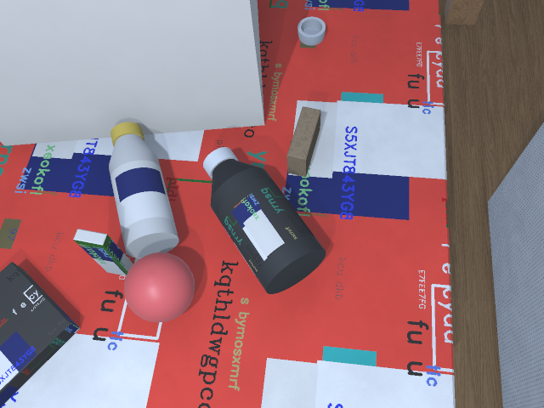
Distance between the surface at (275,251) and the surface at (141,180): 13.9 cm
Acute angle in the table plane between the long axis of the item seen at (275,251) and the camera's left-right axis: 58°
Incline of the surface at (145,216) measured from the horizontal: 9°
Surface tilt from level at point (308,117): 0°
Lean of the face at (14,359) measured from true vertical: 90°
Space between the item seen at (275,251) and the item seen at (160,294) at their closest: 4.3 cm
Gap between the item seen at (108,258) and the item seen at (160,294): 0.9 cm
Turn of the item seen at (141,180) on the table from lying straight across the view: 72°
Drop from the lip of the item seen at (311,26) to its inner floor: 1.0 cm
